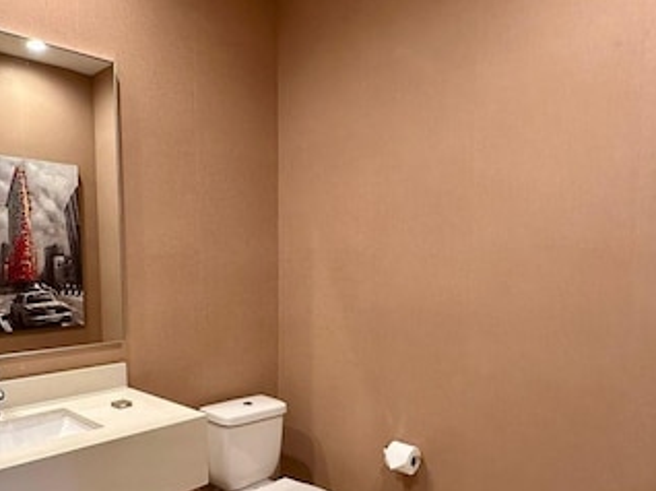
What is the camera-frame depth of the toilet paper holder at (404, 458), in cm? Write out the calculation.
Edges: (383, 458), (422, 458)
Real size across the line of sight ≈ 15.6 cm
Apparent size = 422 - 383 = 39 px
Focal length ≈ 530 px
Depth = focal length * real size / apparent size = 530 * 15.6 / 39 = 212.0 cm
